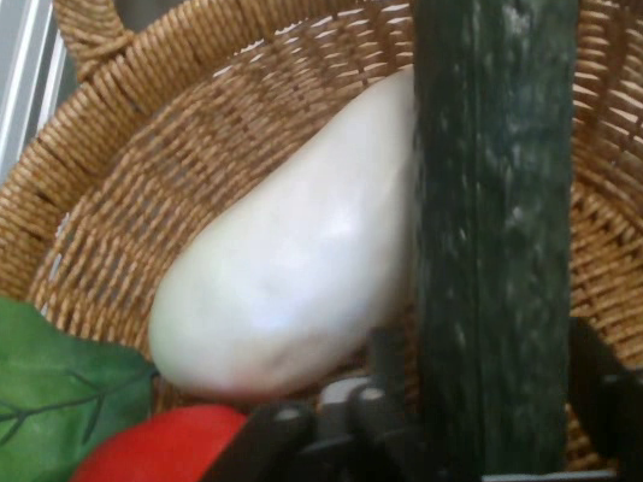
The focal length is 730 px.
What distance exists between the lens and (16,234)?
8.86 inches

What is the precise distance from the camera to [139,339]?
249 mm

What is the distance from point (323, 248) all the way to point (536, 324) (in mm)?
62

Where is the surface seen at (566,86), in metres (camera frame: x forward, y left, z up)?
(0.165, -0.056, 0.035)

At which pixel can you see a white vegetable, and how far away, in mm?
(288,277), 197 mm

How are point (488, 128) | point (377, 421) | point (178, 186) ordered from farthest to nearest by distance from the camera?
point (178, 186)
point (488, 128)
point (377, 421)

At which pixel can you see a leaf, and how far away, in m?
(34,398), 0.214 m

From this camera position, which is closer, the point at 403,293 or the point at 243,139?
the point at 403,293

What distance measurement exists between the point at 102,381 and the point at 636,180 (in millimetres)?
174

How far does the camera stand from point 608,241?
230 millimetres

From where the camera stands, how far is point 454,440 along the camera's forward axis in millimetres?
169

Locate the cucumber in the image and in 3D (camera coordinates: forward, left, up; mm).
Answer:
(491,217), at (163, -38, 5)

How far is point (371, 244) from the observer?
197mm

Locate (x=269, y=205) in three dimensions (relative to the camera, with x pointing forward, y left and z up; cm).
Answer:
(20.7, 1.5, 1.0)

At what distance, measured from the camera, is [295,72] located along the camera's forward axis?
0.800ft

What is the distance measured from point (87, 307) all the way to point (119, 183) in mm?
42

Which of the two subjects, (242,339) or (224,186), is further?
(224,186)

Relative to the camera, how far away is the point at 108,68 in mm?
224

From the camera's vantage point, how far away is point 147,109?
23.6 centimetres

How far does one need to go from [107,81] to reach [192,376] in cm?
9.3
